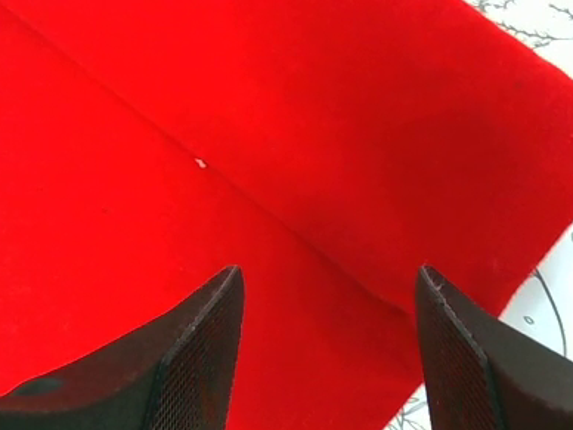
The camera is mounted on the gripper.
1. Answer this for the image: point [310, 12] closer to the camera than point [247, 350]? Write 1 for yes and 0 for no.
1
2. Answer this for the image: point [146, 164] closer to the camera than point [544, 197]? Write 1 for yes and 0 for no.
0
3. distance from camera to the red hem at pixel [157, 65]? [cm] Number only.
19
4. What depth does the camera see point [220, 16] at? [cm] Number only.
18
